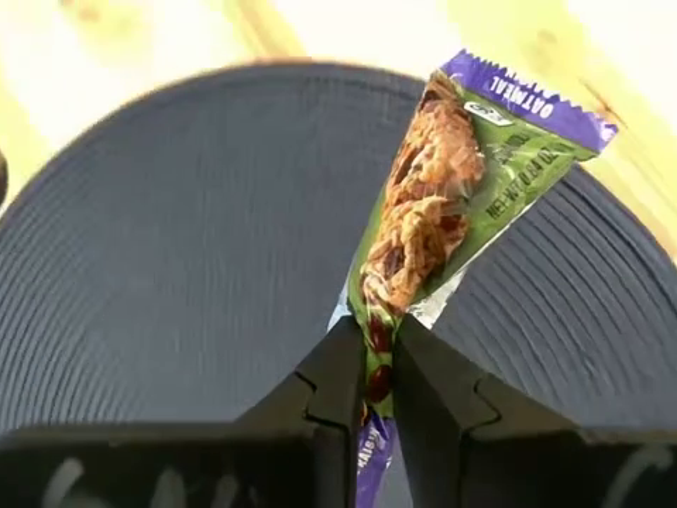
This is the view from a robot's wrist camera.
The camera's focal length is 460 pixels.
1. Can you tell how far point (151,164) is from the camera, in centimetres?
20.3
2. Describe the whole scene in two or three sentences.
A dark gripper pinches a crumpled green and purple snack wrapper printed with a picture of food and the word oatmeal. Beneath it is a round, dark grey surface with curved ridges. Light-coloured wood shows around its edge.
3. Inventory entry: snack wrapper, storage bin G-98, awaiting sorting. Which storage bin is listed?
Bin G-98
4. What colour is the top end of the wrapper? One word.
Purple
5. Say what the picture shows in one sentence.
A gripper holds a snack wrapper above a round, dark, ridged surface on light wood.
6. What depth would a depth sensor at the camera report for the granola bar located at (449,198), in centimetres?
10.6
